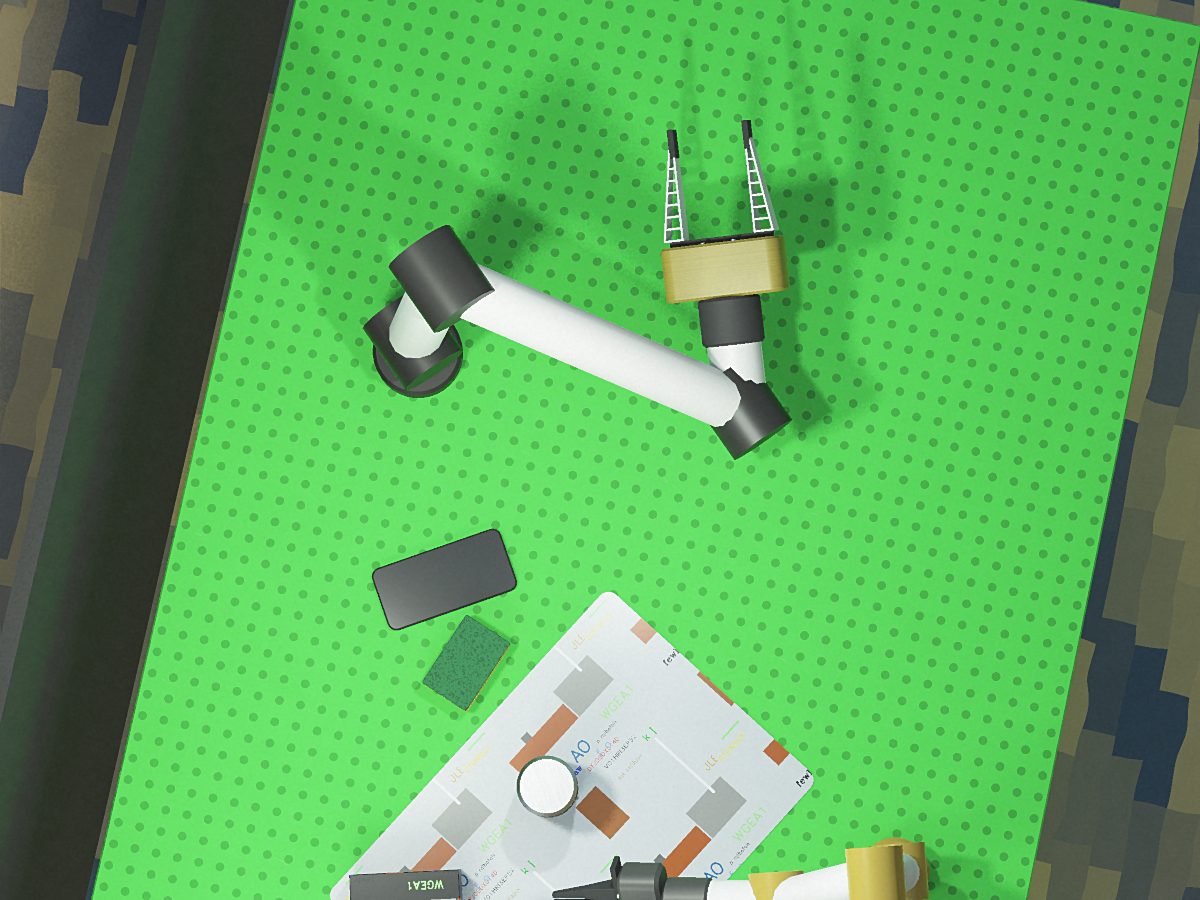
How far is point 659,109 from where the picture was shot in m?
4.391

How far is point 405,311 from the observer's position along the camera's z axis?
160.20 inches

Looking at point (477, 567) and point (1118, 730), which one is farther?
point (1118, 730)

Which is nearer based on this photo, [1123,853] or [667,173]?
[667,173]

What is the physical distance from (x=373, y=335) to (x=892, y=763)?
0.748m

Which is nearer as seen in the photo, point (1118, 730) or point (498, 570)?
point (498, 570)

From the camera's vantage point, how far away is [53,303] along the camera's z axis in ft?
16.801

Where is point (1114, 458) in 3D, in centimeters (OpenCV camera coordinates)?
(57.6, 1.0, 435.0)

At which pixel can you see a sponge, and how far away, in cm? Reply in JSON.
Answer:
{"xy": [466, 663], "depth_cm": 429.2}

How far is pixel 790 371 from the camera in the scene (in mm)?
4361

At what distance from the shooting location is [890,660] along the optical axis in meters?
4.328

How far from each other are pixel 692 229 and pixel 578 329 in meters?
0.379

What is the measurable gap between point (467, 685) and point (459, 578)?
124 mm

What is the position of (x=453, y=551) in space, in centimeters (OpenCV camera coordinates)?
(-16.3, 11.3, 433.3)

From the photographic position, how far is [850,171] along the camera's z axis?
438.4cm

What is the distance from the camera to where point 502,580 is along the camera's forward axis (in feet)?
14.206

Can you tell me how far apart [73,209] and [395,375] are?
41.23 inches

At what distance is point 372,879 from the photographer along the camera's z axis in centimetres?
422.9
